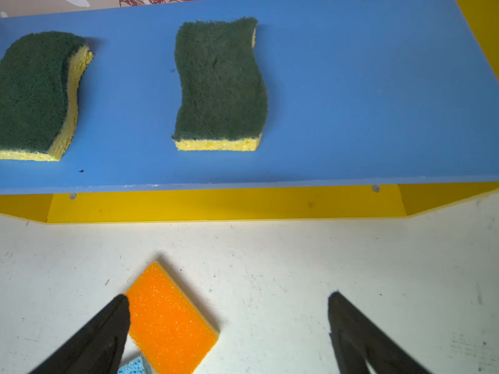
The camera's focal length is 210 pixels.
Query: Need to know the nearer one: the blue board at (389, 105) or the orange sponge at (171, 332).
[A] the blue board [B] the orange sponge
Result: [A] the blue board
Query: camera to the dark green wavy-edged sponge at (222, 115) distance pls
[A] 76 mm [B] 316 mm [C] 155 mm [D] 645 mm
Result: [C] 155 mm
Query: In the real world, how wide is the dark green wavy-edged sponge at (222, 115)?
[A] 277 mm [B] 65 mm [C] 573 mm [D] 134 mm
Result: [B] 65 mm
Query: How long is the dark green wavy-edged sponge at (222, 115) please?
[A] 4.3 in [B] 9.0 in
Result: [A] 4.3 in
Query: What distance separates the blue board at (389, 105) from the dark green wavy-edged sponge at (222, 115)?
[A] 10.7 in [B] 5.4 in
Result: [B] 5.4 in
